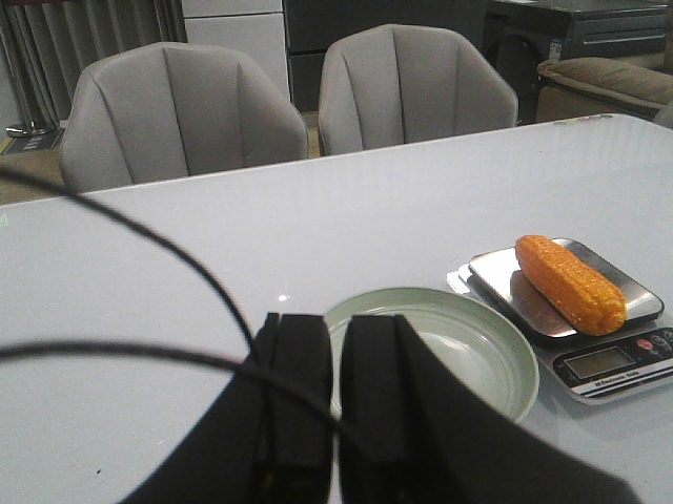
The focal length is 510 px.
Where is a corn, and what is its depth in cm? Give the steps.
Position in the image: (592, 303)
Edge pixels: (550, 302), (587, 265)
Apparent size = √((587 - 550)² + (302 - 265)²) = 52 px
True size ≈ 4.6 cm
Depth = focal length · true size / apparent size = 510 · 4.6 / 52 = 45.1 cm
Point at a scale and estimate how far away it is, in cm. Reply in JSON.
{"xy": [625, 362], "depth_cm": 43.2}
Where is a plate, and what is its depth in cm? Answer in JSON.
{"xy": [475, 341], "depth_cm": 48.3}
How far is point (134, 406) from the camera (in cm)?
45.0
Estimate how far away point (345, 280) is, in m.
0.602
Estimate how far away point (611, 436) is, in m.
0.398
